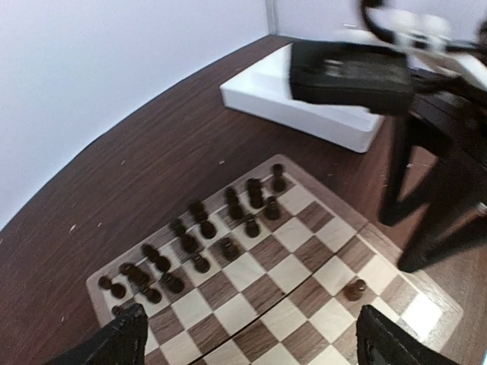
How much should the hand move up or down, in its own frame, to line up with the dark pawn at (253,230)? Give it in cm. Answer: down by 5.3
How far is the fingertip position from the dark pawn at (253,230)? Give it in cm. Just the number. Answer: 15.9
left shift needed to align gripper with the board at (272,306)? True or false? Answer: false
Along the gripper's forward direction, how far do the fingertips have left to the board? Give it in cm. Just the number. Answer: 8.5
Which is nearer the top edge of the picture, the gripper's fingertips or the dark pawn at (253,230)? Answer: the dark pawn at (253,230)
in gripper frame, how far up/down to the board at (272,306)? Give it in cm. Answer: down by 9.2
